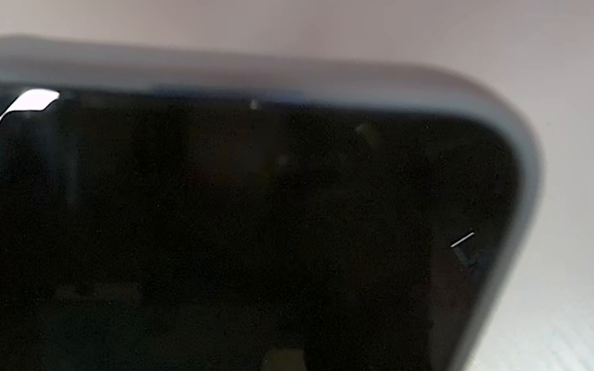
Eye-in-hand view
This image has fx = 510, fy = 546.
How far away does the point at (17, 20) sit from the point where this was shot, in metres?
0.253m
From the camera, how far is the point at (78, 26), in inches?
9.8in
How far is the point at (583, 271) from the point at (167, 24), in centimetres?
19.7cm
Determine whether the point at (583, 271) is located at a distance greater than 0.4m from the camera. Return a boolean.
false
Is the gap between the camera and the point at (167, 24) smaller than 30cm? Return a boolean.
true
